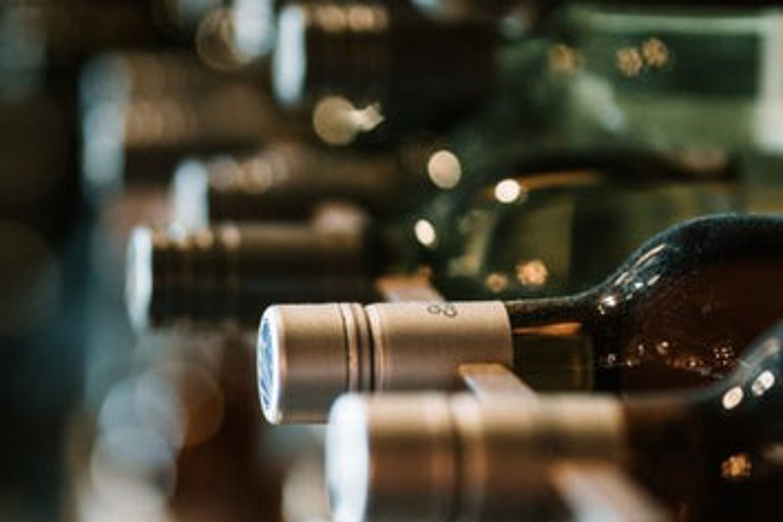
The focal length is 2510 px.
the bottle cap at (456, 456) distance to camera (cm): 49.1
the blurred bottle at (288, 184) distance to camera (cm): 84.5
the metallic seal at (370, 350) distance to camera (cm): 54.8
